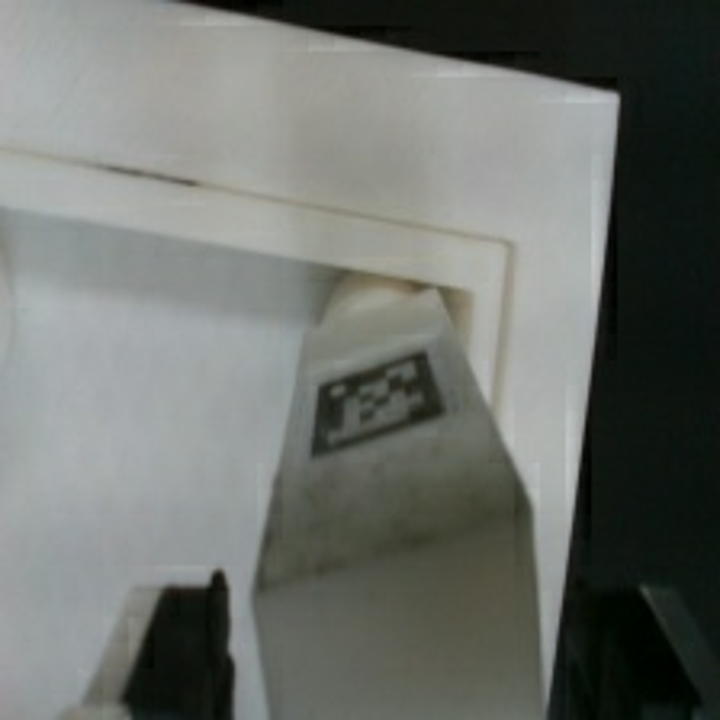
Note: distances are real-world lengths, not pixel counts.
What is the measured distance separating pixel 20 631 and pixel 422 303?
0.13 metres

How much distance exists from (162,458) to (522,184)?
0.10 metres

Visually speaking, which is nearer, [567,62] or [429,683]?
[429,683]

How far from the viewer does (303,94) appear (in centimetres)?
10.9

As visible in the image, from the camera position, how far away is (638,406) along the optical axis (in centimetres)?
15.1

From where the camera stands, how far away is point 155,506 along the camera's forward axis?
0.484 feet

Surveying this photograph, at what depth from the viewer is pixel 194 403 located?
0.14 m

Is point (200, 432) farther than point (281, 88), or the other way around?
point (200, 432)

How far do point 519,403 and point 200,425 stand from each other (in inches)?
3.42

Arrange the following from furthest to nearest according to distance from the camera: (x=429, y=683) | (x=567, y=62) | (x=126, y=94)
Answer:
(x=567, y=62) → (x=126, y=94) → (x=429, y=683)

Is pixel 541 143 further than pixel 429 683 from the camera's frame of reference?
Yes

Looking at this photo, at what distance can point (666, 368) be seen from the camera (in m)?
0.15

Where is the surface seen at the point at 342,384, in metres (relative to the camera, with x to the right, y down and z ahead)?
(-0.004, 0.003, 0.082)

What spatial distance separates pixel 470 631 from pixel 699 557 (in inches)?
5.35

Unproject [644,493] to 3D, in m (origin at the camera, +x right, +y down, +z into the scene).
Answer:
(0.085, 0.024, 0.155)

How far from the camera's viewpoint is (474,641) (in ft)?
0.20

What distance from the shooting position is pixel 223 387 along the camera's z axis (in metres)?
0.14

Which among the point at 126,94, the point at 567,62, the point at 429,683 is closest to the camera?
the point at 429,683

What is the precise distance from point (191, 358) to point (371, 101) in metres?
0.07

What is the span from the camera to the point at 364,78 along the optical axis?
0.356 ft

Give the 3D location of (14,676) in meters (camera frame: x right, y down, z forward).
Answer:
(-0.107, 0.055, 0.154)

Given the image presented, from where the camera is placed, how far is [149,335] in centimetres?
14.0

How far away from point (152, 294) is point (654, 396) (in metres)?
0.14
